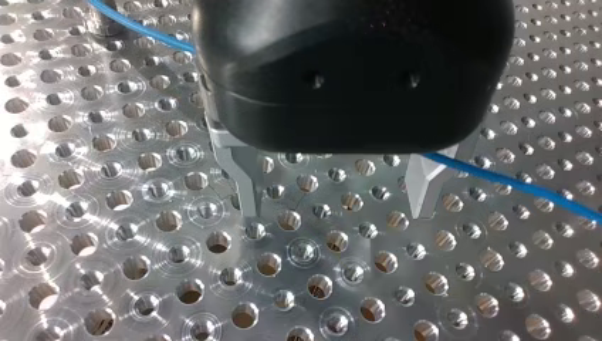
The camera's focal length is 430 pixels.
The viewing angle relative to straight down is 37°.
